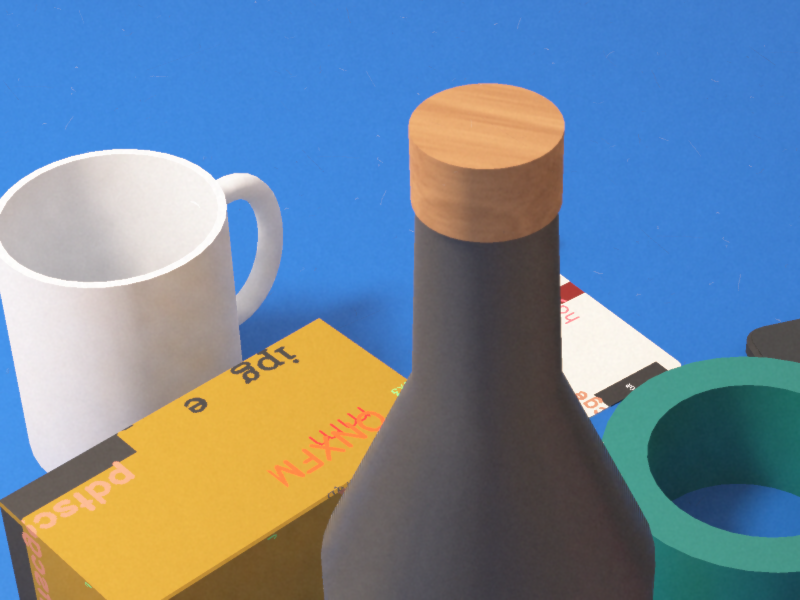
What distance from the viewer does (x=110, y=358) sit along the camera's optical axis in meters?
0.699

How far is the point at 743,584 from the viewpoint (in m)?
0.640

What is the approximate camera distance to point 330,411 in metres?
0.659

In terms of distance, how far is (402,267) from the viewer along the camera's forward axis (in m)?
0.847

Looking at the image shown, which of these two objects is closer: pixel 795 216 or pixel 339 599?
pixel 339 599

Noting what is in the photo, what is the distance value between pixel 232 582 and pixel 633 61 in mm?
444

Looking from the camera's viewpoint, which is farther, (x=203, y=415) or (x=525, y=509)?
(x=203, y=415)

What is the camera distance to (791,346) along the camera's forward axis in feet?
2.576

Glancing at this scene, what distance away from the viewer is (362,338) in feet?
2.657

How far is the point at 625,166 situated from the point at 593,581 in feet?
1.616

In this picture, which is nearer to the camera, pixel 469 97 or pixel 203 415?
pixel 469 97

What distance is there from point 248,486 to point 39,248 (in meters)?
0.167

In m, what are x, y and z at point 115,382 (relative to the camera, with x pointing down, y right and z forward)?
(0.029, -0.101, 0.706)

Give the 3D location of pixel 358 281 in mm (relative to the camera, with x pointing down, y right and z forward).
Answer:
(-8, -17, 840)

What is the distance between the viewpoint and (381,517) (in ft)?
1.405

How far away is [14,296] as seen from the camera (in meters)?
0.700

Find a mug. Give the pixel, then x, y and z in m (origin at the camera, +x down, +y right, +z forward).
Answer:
[131,325], at (0.009, -0.093, 0.692)

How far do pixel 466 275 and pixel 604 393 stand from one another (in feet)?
1.302
